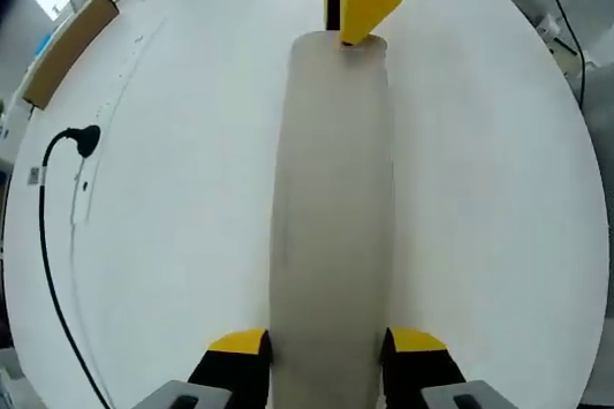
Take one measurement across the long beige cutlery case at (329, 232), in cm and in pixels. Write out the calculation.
Real span ≈ 5.5 cm
Edges: (271, 229), (393, 237)
Apparent span = √((393 − 271)² + (237 − 229)²) = 122 px
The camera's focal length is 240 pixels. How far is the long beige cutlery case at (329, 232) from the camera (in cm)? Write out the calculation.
Depth = focal length × real span / apparent span = 240 × 5.5 / 122 = 10.8 cm
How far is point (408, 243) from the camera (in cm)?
14.6
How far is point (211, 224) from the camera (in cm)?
14.7
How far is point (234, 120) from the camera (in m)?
0.159
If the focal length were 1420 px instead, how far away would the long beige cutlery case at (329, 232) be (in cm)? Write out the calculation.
Depth = focal length × real span / apparent span = 1420 × 5.5 / 122 = 64.0 cm
